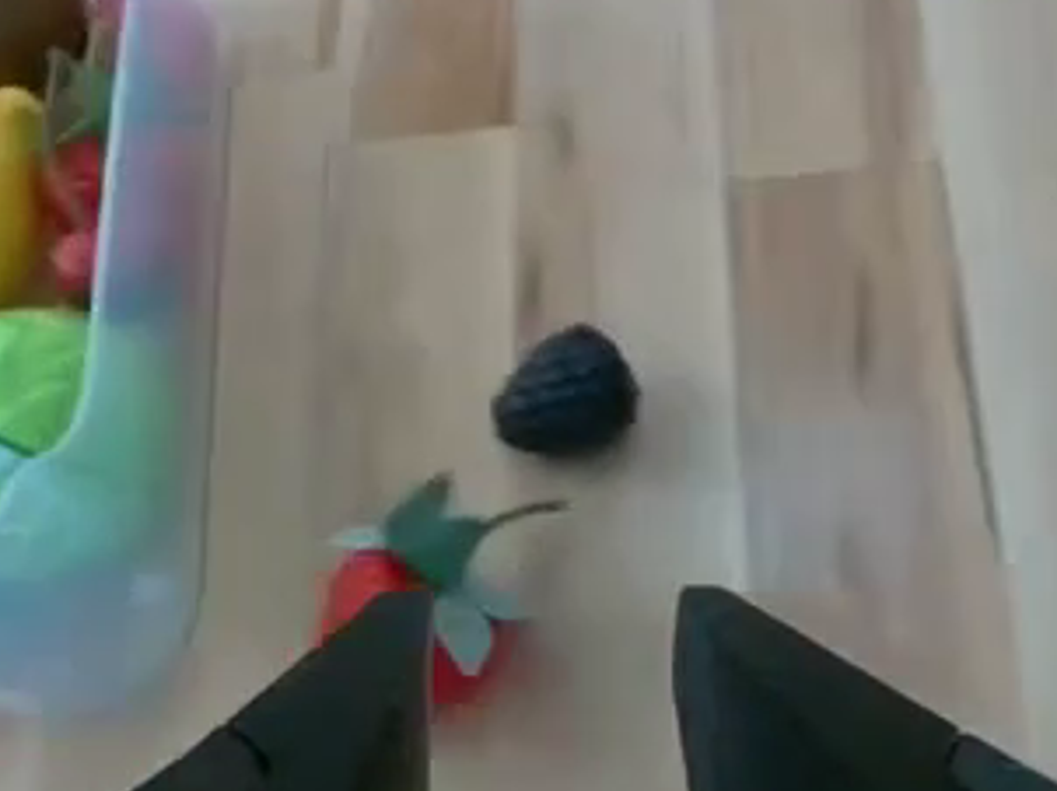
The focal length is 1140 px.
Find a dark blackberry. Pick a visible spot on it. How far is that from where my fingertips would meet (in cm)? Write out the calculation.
Where the fingertips would meet: pixel (576, 647), depth ≈ 11.0 cm
Dark blackberry: pixel (565, 390), depth ≈ 20.4 cm
Ahead = object depth - fingertip depth = 20.4 - 11.0 = 9.4 cm
Right of the fingertips ≈ 0.7 cm
Down from the fingertips ≈ -3.0 cm
Distance = √(ahead² + right² + down²) = √(9.4² + 0.7² + (-3.0)²) = 9.9 cm
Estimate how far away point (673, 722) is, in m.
0.20
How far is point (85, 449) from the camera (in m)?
0.19
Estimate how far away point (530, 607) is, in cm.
20.9
